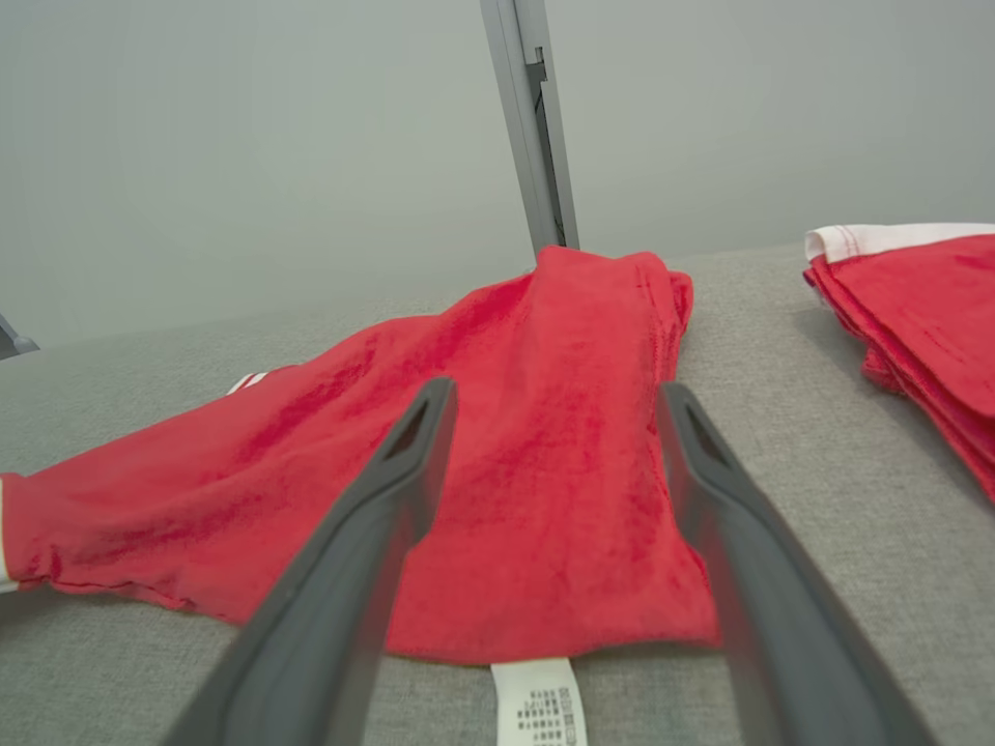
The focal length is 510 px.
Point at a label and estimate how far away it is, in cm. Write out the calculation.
Pixel: (551, 700)
Endpoints: (497, 708), (580, 701)
Size in the image = √((580 − 497)² + (708 − 701)²) = 83 px
Physical size ≈ 2.4 cm
Distance from the camera = focal length × physical size ÷ size in the image = 510 × 2.4 ÷ 83 = 14.7 cm
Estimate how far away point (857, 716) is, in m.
0.051
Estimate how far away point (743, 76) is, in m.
0.554
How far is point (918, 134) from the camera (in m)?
0.564
